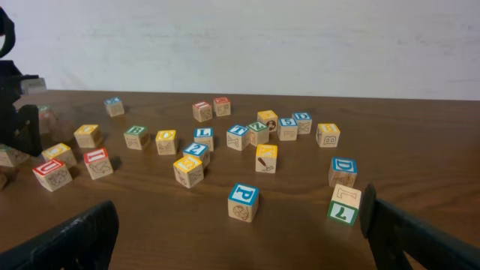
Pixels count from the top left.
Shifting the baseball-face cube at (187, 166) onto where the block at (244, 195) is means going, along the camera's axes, 7.5cm right, 2.8cm down and 4.7cm back.
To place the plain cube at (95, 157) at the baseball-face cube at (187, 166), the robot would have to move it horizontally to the right in the image.
